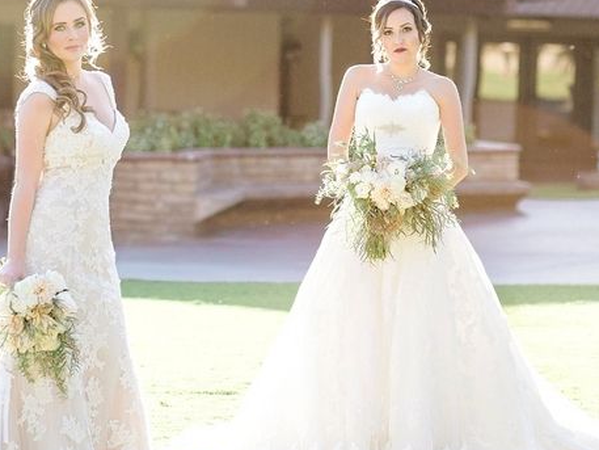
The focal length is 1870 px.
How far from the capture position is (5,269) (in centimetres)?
692

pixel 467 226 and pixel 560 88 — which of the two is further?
pixel 560 88

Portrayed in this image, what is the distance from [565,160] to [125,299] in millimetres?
21139

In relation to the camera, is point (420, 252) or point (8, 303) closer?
point (8, 303)

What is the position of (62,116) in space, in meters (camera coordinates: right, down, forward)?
(-0.88, -0.40, 6.90)

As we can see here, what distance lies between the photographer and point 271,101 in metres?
31.1

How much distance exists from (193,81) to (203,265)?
1151 cm

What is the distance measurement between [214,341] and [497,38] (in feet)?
75.5

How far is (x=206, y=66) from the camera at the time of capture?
99.7 ft

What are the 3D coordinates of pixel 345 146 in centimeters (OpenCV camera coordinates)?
(21, -37, 869)

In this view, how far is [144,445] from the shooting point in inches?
282

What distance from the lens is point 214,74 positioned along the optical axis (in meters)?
30.5

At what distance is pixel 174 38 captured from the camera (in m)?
29.9

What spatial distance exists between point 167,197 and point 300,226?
2.13m

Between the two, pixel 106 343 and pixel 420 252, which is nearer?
pixel 106 343

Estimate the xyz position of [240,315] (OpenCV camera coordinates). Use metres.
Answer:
(-0.46, 0.70, 14.52)

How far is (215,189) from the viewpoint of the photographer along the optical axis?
22.6 m

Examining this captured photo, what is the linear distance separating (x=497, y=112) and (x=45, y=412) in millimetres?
29100

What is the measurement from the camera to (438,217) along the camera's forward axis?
8.47 metres

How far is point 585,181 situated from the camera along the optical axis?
30.6 metres

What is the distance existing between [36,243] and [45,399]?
1.91ft

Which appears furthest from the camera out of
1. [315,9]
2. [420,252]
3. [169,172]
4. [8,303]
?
[315,9]

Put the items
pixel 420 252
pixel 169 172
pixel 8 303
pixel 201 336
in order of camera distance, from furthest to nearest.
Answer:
1. pixel 169 172
2. pixel 201 336
3. pixel 420 252
4. pixel 8 303
